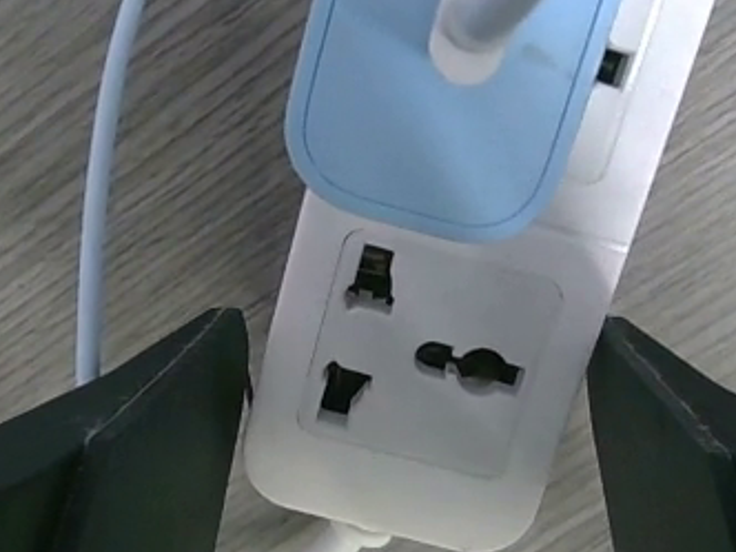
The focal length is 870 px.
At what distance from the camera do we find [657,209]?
15.6cm

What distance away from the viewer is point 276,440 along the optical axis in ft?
0.453

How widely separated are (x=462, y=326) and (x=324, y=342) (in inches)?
0.82

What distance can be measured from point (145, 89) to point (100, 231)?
0.027 meters

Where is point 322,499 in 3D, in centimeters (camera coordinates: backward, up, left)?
(-14.0, -3.5, 0.7)

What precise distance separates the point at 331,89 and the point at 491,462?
6.5 cm

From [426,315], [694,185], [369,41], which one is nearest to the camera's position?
[369,41]

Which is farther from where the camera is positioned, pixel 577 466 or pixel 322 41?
pixel 577 466

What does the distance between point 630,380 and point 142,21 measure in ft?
0.333

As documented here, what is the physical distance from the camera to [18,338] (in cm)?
17.0

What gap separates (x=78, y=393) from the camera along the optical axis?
0.106 metres

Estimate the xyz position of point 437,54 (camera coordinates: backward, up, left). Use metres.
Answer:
(-0.105, 0.027, -0.009)

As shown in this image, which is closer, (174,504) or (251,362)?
(174,504)

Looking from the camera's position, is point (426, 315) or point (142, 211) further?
point (142, 211)

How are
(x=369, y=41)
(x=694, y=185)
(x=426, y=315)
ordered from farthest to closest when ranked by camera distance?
(x=694, y=185)
(x=426, y=315)
(x=369, y=41)

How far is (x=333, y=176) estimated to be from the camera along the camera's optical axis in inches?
4.38

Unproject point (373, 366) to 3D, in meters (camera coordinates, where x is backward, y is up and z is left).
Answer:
(-0.134, -0.014, -0.001)

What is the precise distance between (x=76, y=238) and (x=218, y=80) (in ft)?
0.131

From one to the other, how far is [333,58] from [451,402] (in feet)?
0.186

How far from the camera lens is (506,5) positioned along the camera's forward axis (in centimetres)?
9.2

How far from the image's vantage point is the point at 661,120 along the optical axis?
0.121m

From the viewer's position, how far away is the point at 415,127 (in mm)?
109

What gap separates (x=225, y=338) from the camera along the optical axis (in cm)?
13.7
